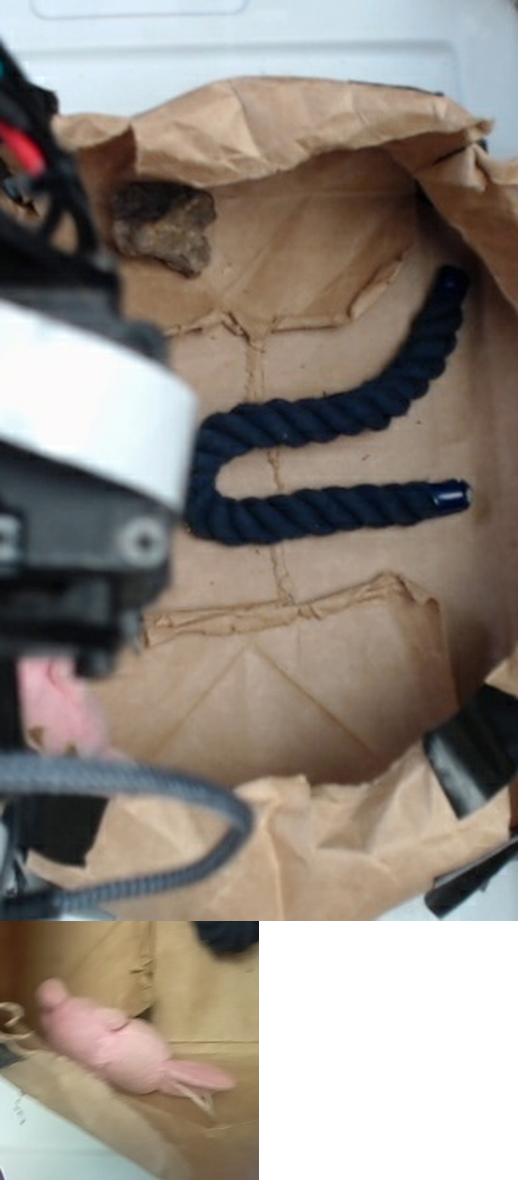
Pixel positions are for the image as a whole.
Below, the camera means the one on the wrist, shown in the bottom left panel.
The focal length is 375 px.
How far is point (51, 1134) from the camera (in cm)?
24.4
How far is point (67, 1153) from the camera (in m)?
0.245
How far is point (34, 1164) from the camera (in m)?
0.248
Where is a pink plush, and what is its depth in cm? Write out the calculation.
Position in the image: (127, 1051)
Edges: (41, 1009), (209, 1093)
Apparent size = sqrt((209 - 41)**2 + (1093 - 1009)**2) = 188 px
Actual size ~ 9.6 cm
Distance from the camera = focal length * actual size / apparent size = 375 * 9.6 / 188 = 19.1 cm
